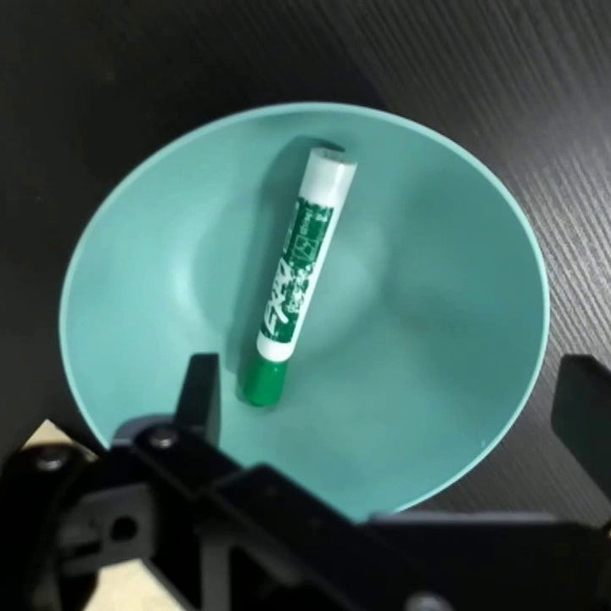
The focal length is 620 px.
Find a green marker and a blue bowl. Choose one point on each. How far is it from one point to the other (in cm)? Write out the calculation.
Green marker: pixel (303, 264), depth ≈ 23.9 cm
Blue bowl: pixel (442, 272), depth ≈ 25.5 cm
Difference in the image plane ≈ 5.8 cm
Depth difference = 25.5 − 23.9 = 1.6 cm
Distance = √(difference in the image plane² + depth difference²) = √(5.8² + 1.6²) = 6.0 cm
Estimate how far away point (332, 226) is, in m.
0.236
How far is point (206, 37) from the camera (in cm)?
23.0
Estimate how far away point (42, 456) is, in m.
0.105
